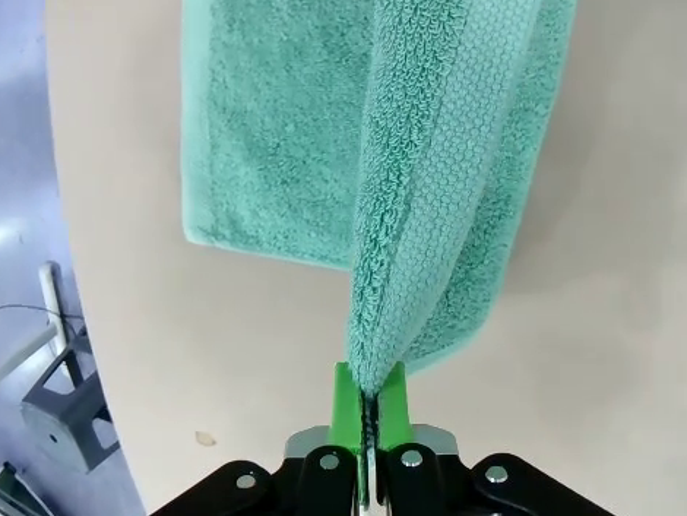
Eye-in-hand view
**Question:** how much further back is the surface at column 65, row 505 compared to the surface at column 560, row 341
Round it.
**Answer:** 218 cm.

**Question:** Is the surface at column 474, row 402 nearer than 60 cm to the camera or not? Reply YES or NO.
**Answer:** YES.

**Question:** What's the camera's distance to the surface at column 141, row 243? Round it.
**Answer:** 33 cm.

**Question:** From where the camera is, is the surface at column 148, row 389 the more distant one compared to the surface at column 655, row 10? Reply YES or NO.
**Answer:** YES.

